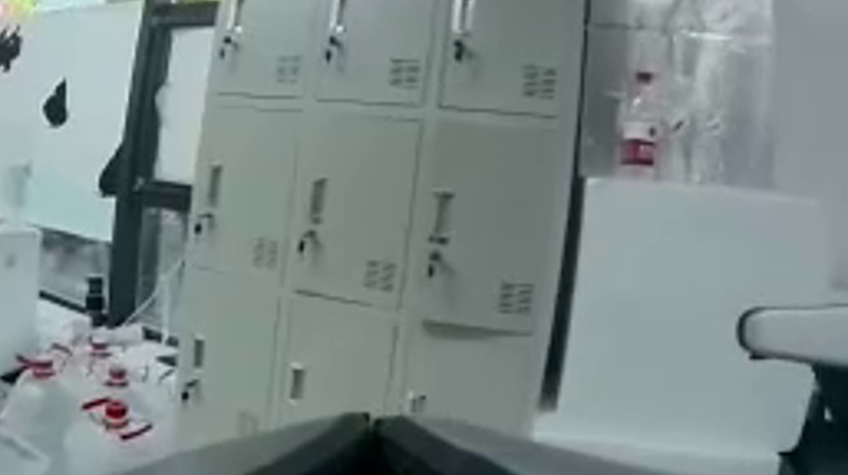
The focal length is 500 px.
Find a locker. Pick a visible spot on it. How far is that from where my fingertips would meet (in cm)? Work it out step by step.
Where the fingertips would meet: pixel (404, 408), depth ≈ 11.0 cm
Locker: pixel (358, 163), depth ≈ 110.7 cm
Ahead = object depth - fingertip depth = 110.7 - 11.0 = 99.7 cm
Right of the fingertips ≈ -3.7 cm
Down from the fingertips ≈ -9.1 cm
Distance = sqrt(ahead^2 + right^2 + down^2) = sqrt(99.7^2 + (-3.7)^2 + (-9.1)^2) = 100.2 cm
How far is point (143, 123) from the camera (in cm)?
218.4
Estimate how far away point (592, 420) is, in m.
0.88
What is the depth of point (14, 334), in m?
1.89
